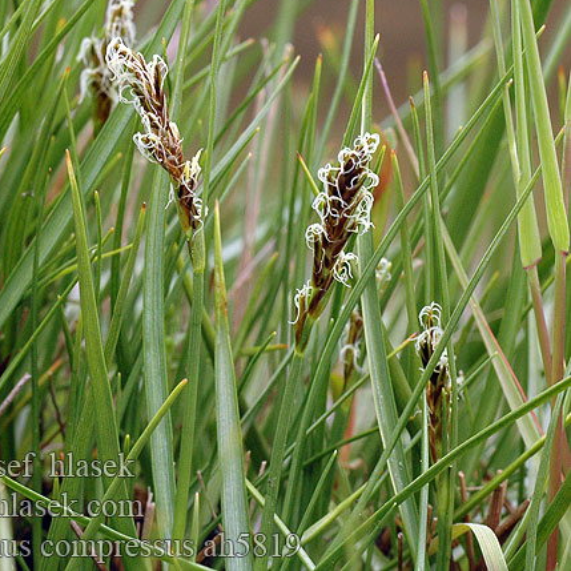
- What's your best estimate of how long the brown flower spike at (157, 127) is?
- I make the brown flower spike at (157, 127) about 22 mm.
